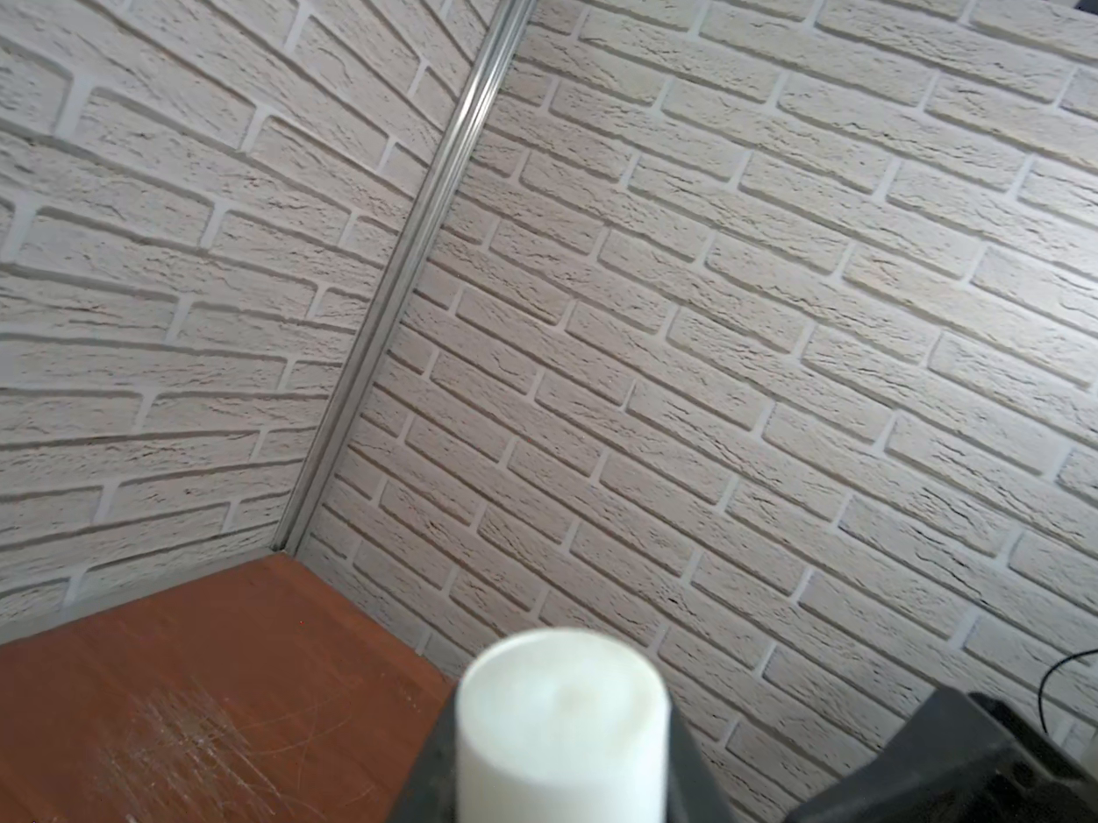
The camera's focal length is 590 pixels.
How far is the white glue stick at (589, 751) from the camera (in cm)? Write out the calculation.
Physical size ≈ 2.5 cm
Edge pixels: (454, 748), (669, 754)
Size in pixels = √((669 - 454)² + (754 - 748)²) = 215 px
Depth = focal length × physical size / size in pixels = 590 × 2.5 / 215 = 6.9 cm
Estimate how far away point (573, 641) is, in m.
0.073
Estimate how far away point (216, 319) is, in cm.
60.8
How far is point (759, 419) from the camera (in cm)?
68.3
